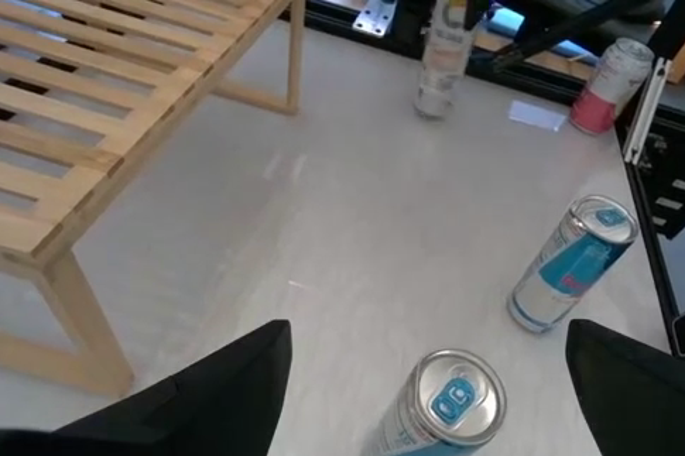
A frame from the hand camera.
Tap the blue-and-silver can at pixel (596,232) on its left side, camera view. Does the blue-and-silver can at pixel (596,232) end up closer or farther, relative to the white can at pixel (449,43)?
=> Farther.
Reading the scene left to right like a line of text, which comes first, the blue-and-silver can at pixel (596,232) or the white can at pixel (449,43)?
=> The white can.
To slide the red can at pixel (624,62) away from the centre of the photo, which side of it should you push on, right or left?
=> Left.
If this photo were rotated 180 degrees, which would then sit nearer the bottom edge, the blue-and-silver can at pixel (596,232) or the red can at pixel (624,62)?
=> The red can.
